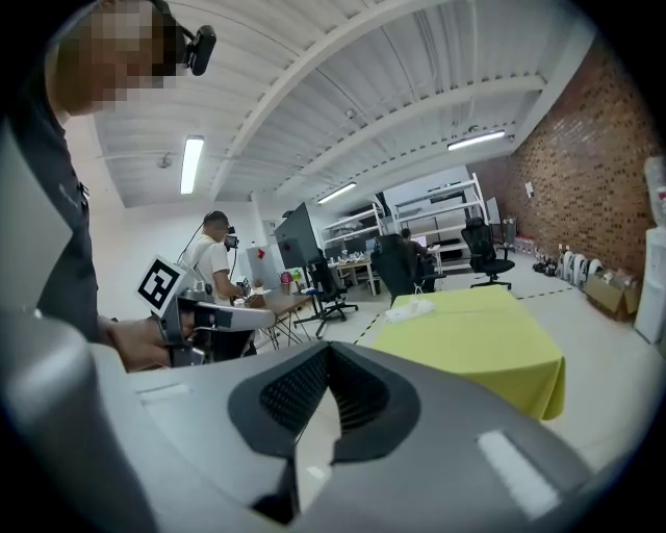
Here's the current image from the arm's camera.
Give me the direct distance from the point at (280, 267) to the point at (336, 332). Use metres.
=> 2.037 m
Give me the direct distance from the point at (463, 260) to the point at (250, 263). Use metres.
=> 4.939 m
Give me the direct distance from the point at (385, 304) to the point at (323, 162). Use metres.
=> 2.744 m
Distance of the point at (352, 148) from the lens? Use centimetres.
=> 225.8 cm
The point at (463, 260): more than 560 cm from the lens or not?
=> no
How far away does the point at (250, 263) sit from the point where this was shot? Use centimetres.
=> 250.7 cm
